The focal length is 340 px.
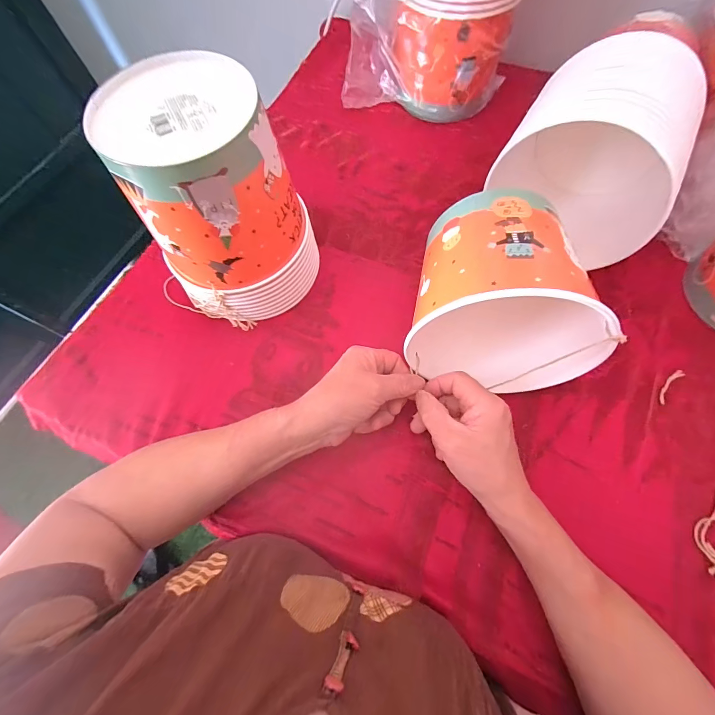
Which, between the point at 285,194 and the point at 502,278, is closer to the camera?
the point at 502,278

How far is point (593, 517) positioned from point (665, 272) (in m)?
0.309

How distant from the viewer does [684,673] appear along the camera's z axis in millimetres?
227

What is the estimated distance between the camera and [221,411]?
37.3cm

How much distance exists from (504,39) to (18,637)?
0.737 m

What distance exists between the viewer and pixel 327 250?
44.3 centimetres

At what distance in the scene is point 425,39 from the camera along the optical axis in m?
0.438

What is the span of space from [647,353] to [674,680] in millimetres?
286

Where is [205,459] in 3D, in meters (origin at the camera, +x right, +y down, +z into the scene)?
(-0.131, 0.087, 0.289)

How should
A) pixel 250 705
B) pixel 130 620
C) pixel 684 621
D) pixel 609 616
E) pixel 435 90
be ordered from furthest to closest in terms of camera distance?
pixel 435 90 → pixel 684 621 → pixel 609 616 → pixel 130 620 → pixel 250 705

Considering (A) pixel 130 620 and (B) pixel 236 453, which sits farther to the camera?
(B) pixel 236 453

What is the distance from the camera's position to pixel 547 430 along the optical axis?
349mm

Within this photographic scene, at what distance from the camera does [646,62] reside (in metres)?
0.300

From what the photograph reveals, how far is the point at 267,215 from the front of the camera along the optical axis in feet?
1.000

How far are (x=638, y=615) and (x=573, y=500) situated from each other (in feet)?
0.310

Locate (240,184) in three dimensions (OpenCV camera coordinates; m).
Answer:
(-0.093, -0.137, 0.267)

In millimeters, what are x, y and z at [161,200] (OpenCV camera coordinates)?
(-153, -123, 262)

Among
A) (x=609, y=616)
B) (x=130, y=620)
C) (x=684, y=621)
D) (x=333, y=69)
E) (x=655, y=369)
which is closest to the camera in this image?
(x=130, y=620)

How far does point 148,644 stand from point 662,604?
393mm

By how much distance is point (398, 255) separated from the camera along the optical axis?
436mm

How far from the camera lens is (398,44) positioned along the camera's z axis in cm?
46.6

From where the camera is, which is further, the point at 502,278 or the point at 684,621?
the point at 684,621

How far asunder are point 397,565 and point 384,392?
157mm
